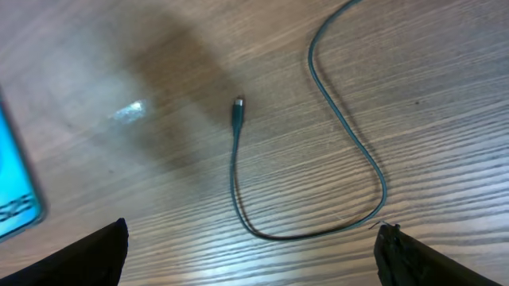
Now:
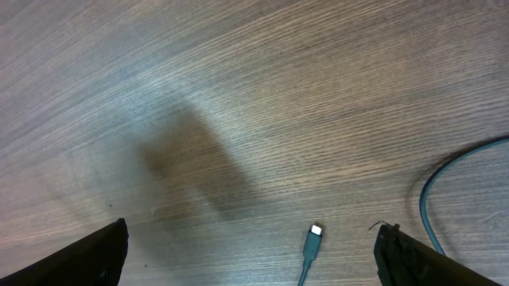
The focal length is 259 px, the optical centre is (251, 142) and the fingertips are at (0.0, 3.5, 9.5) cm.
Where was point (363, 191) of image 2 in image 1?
[269, 62]
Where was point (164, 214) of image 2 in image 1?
[117, 121]
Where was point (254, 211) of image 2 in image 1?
[188, 100]
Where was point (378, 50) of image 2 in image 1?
out of view
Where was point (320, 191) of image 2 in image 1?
[237, 70]
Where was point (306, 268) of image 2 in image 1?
[236, 138]
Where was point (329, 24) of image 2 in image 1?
out of view
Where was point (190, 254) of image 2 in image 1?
[144, 151]
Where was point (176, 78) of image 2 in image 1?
out of view
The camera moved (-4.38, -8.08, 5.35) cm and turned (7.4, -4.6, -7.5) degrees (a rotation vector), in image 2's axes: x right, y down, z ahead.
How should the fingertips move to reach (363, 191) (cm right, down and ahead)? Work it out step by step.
In image 1: (269, 62)
Lens distortion: small
Corrected for the turn = (269, 62) rotated by (-7.4, 4.6, 7.5) degrees = (297, 101)
Parallax in y = 101 - 191 = -90 px
Pixels from centre = 101 - 142 = -41 px
Depth = (focal length * move down - pixels from centre * move ahead) / parallax = (259 * (-8.08) - (-41) * 5.35) / (-90) = (-2092.72 - (-219.35)) / (-90) = -1873.37 / (-90) = 20.8 cm
Right of the camera = (x - centre x) * depth / focal length = (363 - 251) * 20.8 / 259 = 9.0 cm
Down from the camera = (y - centre y) * depth / focal length = (191 - 142) * 20.8 / 259 = 3.9 cm
Offset = (right, down, depth) - fingertips = (9.0, 3.9, 20.8) - (0.0, 3.5, 9.5) = (9.0, 0.4, 11.3) cm
Between the fingers? no
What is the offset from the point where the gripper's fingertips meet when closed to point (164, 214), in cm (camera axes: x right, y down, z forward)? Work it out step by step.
In image 1: (117, 121)
Lens distortion: small
Corrected for the turn = (117, 121) rotated by (-7.4, 4.6, 7.5) degrees = (145, 139)
Parallax in y = 139 - 214 = -75 px
Pixels from centre = 139 - 142 = -3 px
Depth = (focal length * move down - pixels from centre * move ahead) / parallax = (259 * (-8.08) - (-3) * 5.35) / (-75) = (-2092.72 - (-16.05)) / (-75) = -2076.67 / (-75) = 27.7 cm
Right of the camera ~ -9.4 cm
Down from the camera ~ 7.8 cm
Offset = (right, down, depth) - fingertips = (-9.4, 7.8, 27.7) - (0.0, 3.5, 9.5) = (-9.4, 4.3, 18.2) cm
Between the fingers? no
